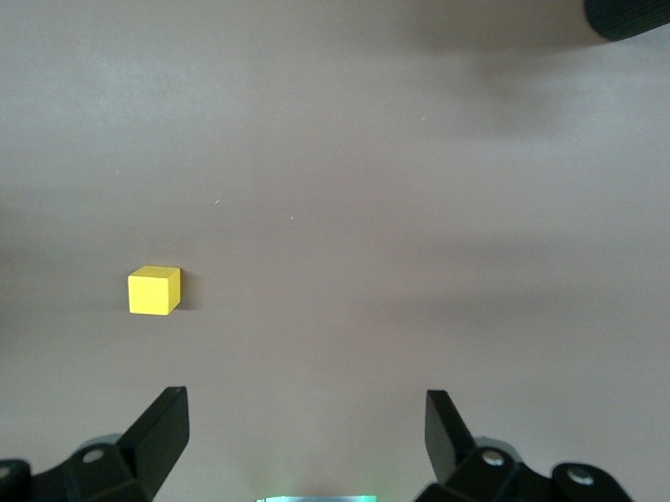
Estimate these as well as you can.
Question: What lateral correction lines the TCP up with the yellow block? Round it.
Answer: 21 centimeters left

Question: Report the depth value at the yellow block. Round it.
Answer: 50 centimeters

